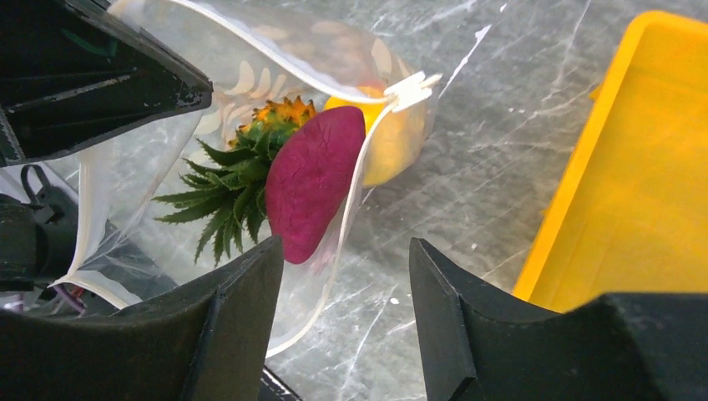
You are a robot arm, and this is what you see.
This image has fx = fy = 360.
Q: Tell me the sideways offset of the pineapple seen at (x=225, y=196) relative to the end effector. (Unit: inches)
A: 3.2 inches left
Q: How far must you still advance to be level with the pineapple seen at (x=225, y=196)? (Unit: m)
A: 0.069 metres
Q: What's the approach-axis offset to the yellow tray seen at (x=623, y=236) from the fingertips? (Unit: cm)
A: 10.7 centimetres
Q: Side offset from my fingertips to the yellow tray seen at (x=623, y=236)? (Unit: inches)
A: 9.8 inches right
